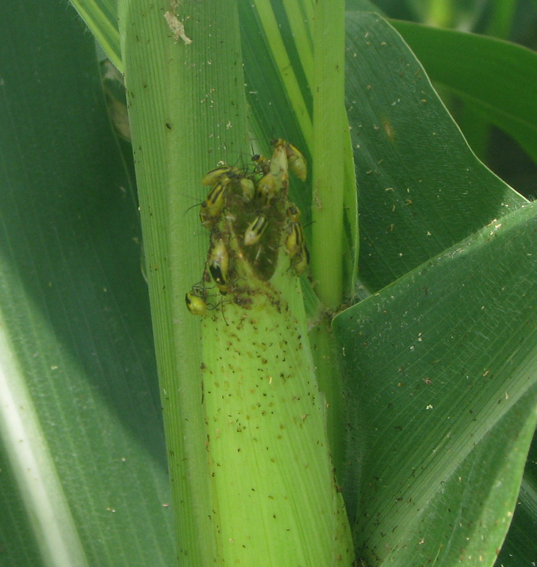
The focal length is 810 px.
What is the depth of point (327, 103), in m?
0.14
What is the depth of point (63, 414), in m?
0.17
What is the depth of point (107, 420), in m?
0.17
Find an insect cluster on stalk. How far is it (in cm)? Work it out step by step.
Pixel: (249, 226)
Opposite edges: (204, 313), (284, 139)
Span in pixels = √((284 − 204)² + (313 − 139)²) = 192 px
Real span ≈ 2.9 cm
Distance = focal length × real span / span in pixels = 810 × 2.9 / 192 = 12.2 cm
